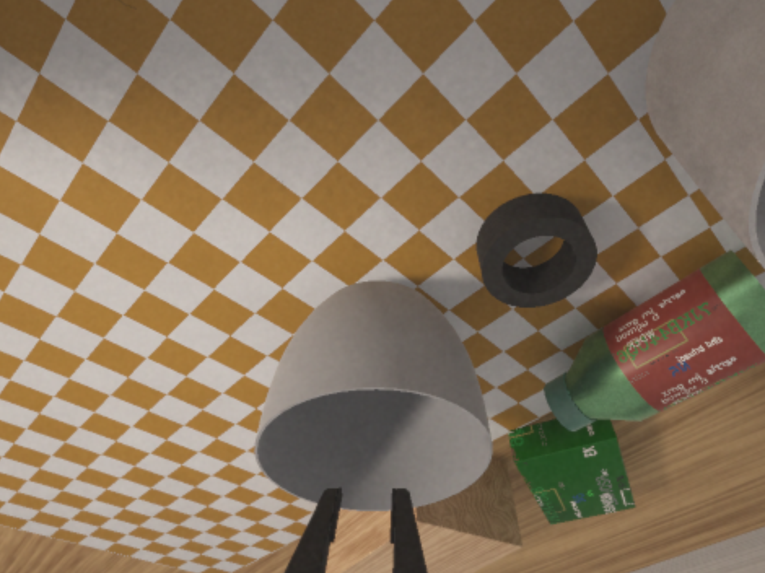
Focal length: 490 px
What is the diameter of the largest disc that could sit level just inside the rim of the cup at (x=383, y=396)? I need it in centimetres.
9.7
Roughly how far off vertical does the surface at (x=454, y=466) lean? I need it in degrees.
2
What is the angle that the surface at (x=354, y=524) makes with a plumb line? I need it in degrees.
0
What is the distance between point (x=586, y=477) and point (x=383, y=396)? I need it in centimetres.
16.2
